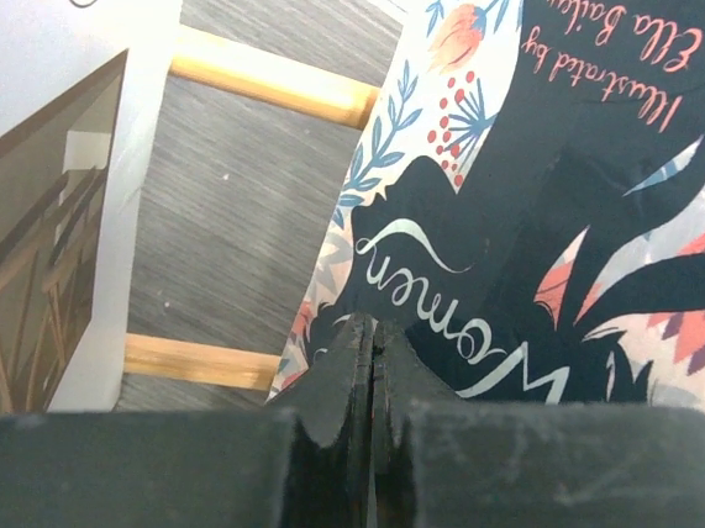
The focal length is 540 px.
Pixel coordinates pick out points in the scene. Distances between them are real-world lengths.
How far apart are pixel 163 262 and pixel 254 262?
4.3cm

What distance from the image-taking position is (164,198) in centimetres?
26.7

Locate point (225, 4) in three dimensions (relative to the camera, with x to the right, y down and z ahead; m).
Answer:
(-0.071, -0.146, 0.303)

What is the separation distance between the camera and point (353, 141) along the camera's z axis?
30.8 centimetres

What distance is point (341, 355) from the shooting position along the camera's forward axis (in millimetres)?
112

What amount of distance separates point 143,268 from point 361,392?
0.192m

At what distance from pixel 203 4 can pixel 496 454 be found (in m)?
0.322

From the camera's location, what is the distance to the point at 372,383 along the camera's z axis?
0.326 ft

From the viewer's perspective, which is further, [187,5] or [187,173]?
[187,5]

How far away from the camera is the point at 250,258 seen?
0.272 m

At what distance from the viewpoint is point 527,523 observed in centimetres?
3.0

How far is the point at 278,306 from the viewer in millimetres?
271

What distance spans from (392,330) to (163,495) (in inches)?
4.13

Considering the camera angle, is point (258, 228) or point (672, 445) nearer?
point (672, 445)

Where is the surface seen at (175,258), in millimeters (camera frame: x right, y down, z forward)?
(-84, -3, 261)

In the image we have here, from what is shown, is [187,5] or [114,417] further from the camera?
[187,5]

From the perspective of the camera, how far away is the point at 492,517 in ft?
0.099

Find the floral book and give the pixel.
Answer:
(658,190)
